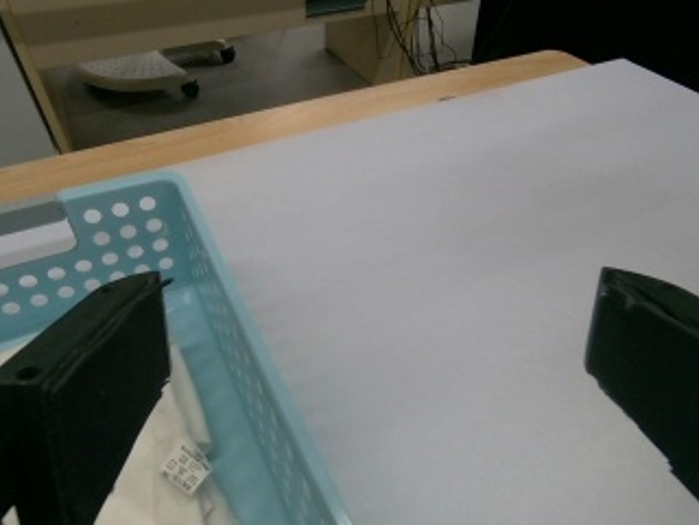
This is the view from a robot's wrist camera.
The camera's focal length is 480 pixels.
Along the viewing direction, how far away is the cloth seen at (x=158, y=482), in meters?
0.203 meters

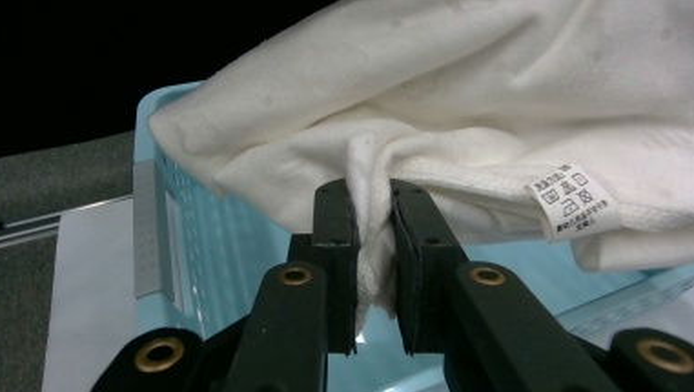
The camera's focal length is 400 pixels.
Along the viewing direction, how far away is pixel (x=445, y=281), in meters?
0.074 meters

